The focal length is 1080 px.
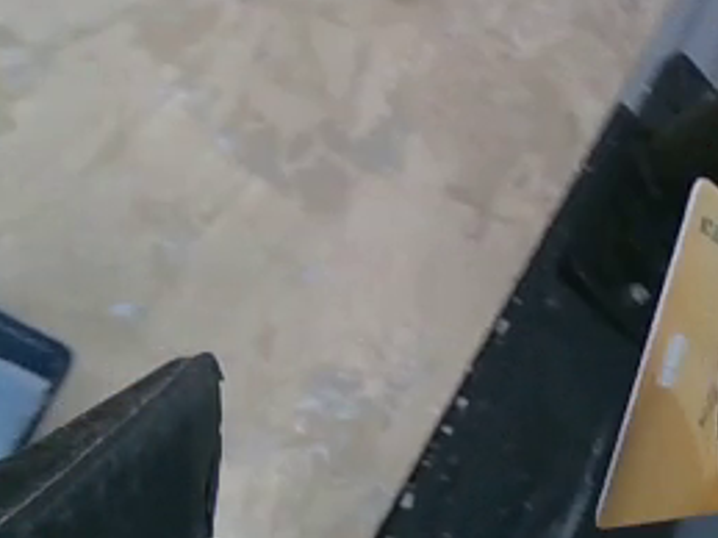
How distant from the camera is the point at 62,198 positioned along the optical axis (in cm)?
34.0

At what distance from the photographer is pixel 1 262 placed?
0.321 meters

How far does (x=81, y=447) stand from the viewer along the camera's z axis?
0.113 m

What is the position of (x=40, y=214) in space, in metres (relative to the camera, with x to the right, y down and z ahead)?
(-0.092, -0.016, 0.334)

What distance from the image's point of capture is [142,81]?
1.226ft

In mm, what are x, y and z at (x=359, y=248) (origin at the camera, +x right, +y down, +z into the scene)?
(1, -8, 403)

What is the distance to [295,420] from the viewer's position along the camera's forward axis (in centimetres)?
35.9

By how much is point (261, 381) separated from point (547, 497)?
0.399 feet

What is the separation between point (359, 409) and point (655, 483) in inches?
8.55

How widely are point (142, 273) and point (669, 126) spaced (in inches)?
10.97

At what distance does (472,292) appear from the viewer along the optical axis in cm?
42.9

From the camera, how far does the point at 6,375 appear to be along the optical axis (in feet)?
0.901

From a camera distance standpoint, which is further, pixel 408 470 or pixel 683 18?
pixel 683 18

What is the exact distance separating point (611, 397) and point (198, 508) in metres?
0.329

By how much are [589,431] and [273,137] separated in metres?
0.170

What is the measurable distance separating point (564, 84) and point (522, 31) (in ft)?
0.108

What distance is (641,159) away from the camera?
1.674 ft

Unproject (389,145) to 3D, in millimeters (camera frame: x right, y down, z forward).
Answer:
(13, -49, 433)

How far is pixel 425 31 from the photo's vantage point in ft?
1.553
